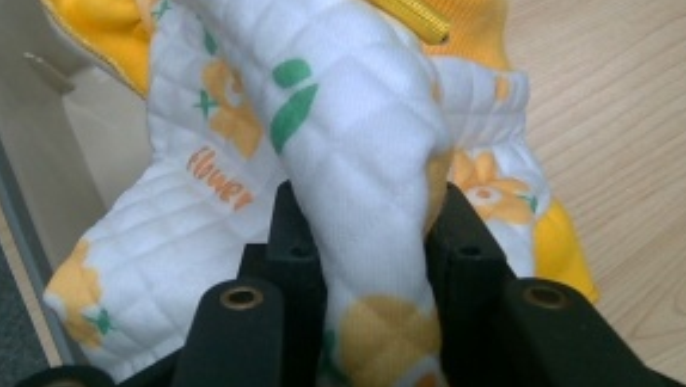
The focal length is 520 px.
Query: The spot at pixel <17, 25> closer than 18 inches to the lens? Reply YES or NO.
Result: YES
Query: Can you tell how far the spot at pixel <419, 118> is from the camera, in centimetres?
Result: Approximately 7.8 centimetres.
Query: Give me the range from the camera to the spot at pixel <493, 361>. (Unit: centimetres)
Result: 7.9 centimetres, roughly.
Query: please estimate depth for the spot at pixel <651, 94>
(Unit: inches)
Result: About 12.3 inches from the camera.
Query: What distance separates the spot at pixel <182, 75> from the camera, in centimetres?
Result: Close to 13.7 centimetres.
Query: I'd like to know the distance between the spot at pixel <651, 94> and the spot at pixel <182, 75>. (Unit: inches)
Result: That's roughly 11.2 inches.
